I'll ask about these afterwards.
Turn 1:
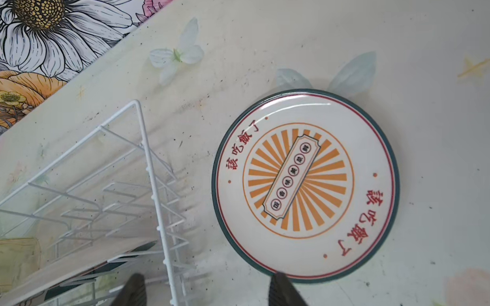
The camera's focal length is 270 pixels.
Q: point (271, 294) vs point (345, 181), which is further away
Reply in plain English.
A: Point (345, 181) sits farther back.
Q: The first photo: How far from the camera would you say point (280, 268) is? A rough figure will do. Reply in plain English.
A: Approximately 26 cm.
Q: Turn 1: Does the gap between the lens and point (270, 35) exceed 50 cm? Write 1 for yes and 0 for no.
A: 0
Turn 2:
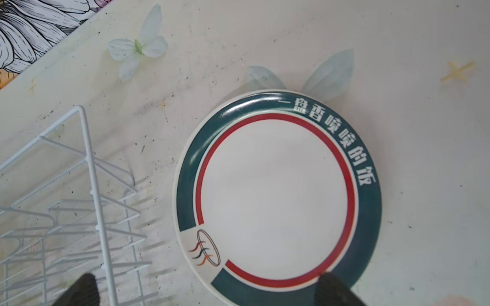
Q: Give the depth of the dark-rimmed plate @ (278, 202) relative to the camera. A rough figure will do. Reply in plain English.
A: Around 24 cm.
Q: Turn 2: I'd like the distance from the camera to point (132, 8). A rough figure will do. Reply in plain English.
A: About 38 cm.
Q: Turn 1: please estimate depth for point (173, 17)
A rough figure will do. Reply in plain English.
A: Looks like 43 cm.
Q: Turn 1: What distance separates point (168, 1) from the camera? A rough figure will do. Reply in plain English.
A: It's roughly 48 cm from the lens.
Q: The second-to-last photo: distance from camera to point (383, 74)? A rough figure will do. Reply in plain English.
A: Somewhere near 28 cm.
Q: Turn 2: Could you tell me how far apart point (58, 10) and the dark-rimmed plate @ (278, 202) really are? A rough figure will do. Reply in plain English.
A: They're about 47 cm apart.
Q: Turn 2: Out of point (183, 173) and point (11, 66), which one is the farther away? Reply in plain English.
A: The more distant is point (11, 66).
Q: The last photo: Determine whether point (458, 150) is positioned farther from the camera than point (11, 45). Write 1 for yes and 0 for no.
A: 0
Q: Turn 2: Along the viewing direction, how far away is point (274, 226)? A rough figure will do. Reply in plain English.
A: About 24 cm from the camera.
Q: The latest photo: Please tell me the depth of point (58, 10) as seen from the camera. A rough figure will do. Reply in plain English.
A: Maybe 40 cm.
